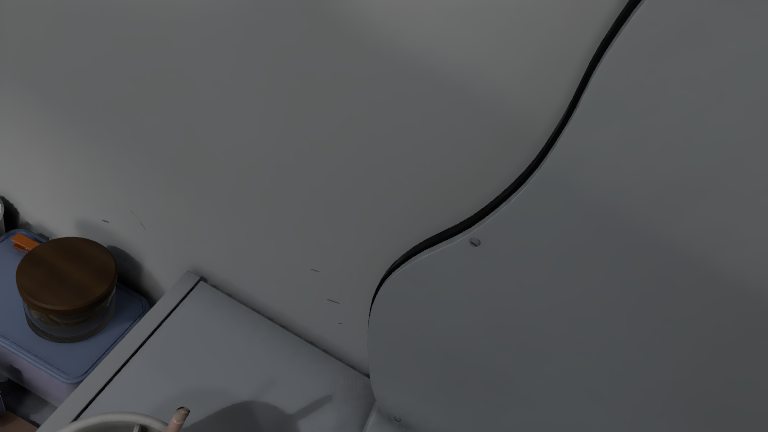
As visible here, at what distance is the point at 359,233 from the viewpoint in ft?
1.367

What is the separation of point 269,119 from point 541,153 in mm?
195

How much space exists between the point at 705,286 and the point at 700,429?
12.5 cm

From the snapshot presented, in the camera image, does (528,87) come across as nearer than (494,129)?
Yes

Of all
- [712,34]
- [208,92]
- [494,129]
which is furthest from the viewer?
[208,92]

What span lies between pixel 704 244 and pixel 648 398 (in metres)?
0.130

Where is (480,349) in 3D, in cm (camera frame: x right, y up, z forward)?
(6.8, -9.4, 37.7)

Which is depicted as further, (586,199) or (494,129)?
(494,129)

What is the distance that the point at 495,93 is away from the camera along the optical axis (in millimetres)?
308

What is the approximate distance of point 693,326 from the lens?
0.300m

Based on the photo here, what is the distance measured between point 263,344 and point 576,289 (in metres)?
0.301

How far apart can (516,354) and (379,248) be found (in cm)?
12.8

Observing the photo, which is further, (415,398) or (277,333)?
(277,333)

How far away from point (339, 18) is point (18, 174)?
16.54 inches

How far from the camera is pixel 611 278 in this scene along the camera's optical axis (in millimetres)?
300

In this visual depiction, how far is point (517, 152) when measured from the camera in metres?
0.325

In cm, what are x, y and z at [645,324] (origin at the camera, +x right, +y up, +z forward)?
(15.2, -6.3, 31.1)

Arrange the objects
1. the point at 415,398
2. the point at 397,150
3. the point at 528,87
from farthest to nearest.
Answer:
the point at 415,398 > the point at 397,150 > the point at 528,87

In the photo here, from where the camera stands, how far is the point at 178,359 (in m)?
0.462

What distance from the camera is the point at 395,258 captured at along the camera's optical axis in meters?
0.419

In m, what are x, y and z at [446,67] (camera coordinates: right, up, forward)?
(0.036, 0.086, 0.309)

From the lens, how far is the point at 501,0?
0.907ft

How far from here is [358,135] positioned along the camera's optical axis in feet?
1.184
